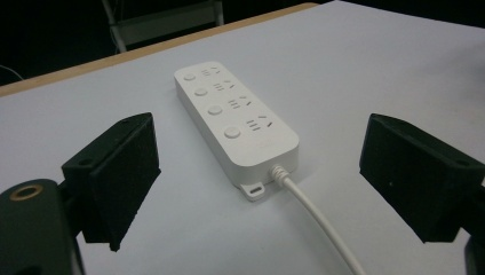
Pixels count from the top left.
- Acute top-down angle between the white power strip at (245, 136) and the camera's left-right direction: 62 degrees
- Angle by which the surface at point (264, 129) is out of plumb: 90 degrees
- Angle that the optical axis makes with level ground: 41 degrees
